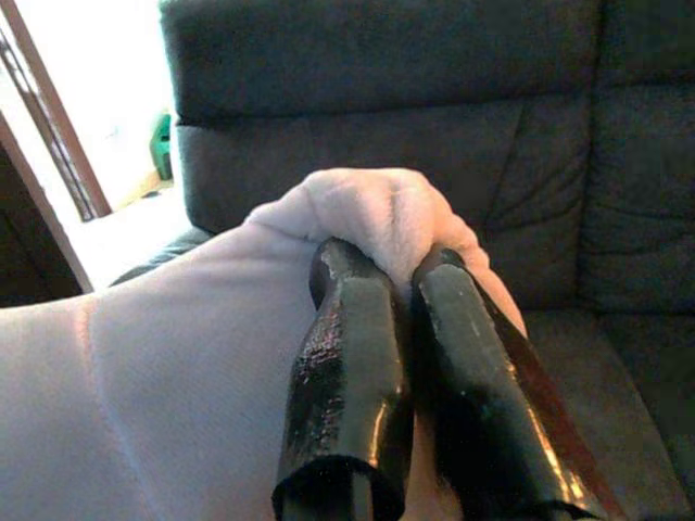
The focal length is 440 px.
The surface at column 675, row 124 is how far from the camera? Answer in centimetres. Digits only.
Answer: 57.0
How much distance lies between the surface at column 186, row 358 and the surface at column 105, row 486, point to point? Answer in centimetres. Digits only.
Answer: 3.0
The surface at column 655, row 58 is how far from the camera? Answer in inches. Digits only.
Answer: 22.1
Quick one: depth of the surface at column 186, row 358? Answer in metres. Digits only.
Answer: 0.100
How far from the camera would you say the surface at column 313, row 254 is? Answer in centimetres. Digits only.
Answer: 10.8
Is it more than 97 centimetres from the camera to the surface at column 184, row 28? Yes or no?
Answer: No.
